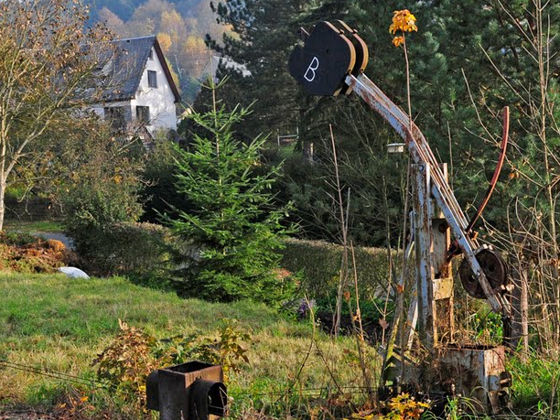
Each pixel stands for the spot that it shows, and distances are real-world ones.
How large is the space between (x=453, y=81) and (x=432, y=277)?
10017mm

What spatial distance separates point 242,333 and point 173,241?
1008cm

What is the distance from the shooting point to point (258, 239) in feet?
47.2

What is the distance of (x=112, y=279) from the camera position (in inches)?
607

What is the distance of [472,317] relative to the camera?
733 centimetres

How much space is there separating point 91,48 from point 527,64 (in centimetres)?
1470

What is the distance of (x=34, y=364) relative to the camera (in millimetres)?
8313

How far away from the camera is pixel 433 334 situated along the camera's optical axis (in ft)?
19.6

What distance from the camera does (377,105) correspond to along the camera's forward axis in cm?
625

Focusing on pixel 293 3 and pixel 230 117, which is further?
pixel 293 3

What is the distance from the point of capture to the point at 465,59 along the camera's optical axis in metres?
16.6

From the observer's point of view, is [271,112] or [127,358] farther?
[271,112]

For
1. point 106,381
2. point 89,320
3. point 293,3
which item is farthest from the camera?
point 293,3

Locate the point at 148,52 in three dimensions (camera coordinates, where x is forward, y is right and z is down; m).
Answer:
(50.49, -8.58, -10.28)

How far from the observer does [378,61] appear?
18115 millimetres

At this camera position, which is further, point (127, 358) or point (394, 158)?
point (394, 158)

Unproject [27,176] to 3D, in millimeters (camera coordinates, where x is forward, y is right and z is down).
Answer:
(24466, -7973, -1071)

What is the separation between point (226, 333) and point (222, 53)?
3175 cm

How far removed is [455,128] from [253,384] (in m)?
9.45

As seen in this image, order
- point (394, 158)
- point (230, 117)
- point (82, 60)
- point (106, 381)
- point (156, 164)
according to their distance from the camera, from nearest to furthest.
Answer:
point (106, 381) < point (230, 117) < point (394, 158) < point (82, 60) < point (156, 164)

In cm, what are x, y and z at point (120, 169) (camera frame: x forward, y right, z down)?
(2527, -522, -132)

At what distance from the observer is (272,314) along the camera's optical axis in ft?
42.5

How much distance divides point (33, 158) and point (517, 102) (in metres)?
17.1
